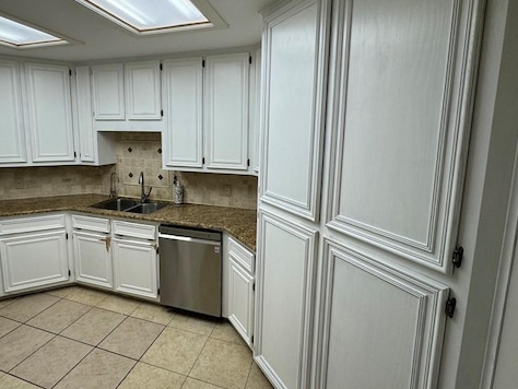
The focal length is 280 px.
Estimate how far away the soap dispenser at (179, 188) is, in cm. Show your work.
Edge pixels: (177, 174), (178, 204)
Real span: about 32.9 cm
Span in the image = sqrt((178 - 177)^2 + (204 - 174)^2) = 30 px
Depth = focal length * real span / span in the image = 280 * 32.9 / 30 = 307.1 cm
